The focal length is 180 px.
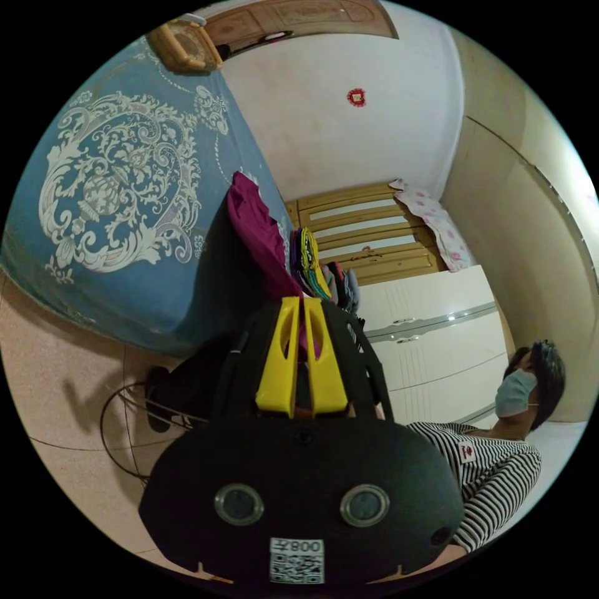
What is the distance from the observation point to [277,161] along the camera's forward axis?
103.20 inches

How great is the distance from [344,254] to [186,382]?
2805 millimetres

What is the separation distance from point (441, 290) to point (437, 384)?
130.7cm

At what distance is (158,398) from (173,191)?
738 millimetres

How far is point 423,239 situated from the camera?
244.7cm

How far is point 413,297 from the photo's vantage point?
2163 mm

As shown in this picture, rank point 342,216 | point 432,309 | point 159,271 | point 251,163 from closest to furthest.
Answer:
point 159,271
point 251,163
point 432,309
point 342,216

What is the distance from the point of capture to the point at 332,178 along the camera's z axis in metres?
3.041

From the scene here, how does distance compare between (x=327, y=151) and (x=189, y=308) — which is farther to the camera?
(x=327, y=151)

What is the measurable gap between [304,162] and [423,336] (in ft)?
11.663

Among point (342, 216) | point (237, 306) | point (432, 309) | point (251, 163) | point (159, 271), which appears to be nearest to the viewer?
point (159, 271)

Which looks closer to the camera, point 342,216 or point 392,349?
point 392,349

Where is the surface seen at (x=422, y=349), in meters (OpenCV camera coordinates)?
(1.572, 0.583, 1.923)

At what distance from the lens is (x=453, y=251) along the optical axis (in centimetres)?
207.1

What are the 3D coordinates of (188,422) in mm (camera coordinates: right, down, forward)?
(-386, 402, 441)

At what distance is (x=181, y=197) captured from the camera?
14.34 inches

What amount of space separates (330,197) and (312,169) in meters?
0.711

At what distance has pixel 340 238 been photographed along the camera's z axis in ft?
9.702

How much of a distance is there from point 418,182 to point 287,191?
9.983 feet

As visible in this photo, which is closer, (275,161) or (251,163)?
(251,163)

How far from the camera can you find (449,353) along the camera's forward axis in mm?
1773

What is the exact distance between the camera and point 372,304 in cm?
231.5

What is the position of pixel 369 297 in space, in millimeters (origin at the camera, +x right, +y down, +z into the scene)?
(950, -101, 2364)
